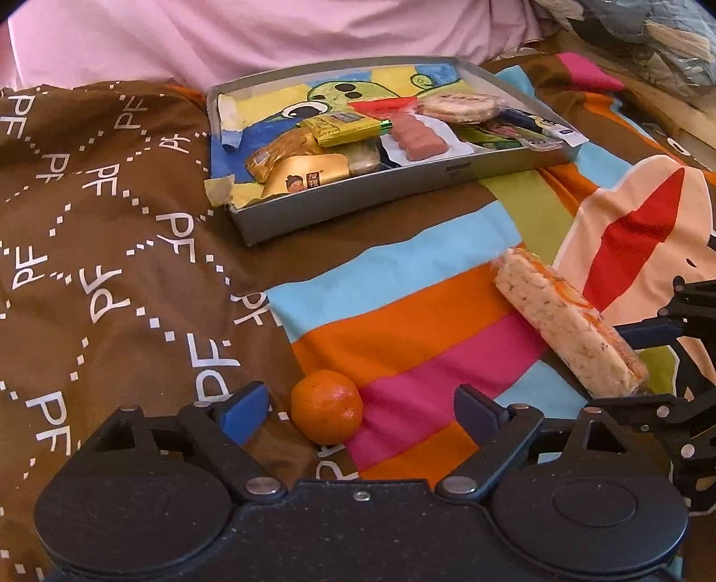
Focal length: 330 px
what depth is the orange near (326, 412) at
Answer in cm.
14.5
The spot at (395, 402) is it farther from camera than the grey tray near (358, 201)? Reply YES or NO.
NO
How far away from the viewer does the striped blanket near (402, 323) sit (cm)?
18.9
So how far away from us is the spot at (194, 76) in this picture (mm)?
284
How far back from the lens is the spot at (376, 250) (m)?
0.219
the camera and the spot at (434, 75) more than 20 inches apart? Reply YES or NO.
NO
